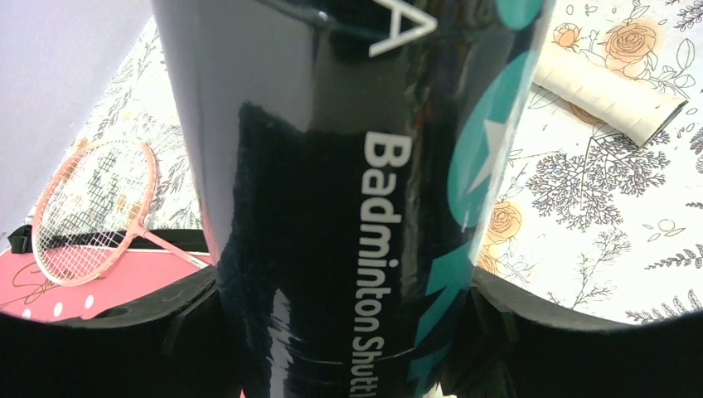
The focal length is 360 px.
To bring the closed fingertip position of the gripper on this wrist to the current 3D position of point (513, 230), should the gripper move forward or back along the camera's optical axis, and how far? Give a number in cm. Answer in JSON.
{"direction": "forward", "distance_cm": 9.2}

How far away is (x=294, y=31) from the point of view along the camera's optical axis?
1.80 inches

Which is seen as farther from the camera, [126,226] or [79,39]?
[79,39]

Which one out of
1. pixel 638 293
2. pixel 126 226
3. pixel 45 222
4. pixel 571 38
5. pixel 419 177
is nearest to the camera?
pixel 419 177

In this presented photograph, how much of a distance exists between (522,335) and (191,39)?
0.078 metres

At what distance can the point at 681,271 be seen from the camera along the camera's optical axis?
0.646ft

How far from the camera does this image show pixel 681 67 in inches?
8.68

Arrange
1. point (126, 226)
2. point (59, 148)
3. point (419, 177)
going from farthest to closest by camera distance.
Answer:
point (59, 148), point (126, 226), point (419, 177)

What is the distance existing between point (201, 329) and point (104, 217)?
45.9 cm

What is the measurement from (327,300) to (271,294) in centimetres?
1.1

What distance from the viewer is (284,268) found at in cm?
6.5

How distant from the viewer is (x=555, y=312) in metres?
0.076

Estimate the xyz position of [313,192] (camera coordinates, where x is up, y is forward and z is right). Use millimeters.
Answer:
(2, 56, -6)

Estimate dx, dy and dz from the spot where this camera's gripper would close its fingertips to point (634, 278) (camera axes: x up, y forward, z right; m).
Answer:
(-0.025, 0.056, 0.166)

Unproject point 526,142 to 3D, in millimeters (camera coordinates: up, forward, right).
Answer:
(43, 251, 122)

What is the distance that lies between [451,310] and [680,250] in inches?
7.94

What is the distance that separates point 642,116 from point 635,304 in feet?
0.356

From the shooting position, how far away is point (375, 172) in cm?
5.5

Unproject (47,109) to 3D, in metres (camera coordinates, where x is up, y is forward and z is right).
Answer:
(0.140, 0.528, -0.458)

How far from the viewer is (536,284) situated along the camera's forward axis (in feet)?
0.745

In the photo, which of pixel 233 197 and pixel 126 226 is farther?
pixel 126 226

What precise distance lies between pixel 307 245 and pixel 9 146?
2.243 feet

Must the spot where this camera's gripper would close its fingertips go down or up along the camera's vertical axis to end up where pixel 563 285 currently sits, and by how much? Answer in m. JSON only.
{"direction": "down", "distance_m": 0.033}

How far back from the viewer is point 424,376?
8.7cm

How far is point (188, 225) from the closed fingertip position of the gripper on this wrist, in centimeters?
29.6

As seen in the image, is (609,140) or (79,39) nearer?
(609,140)

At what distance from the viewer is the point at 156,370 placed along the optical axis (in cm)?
6.7
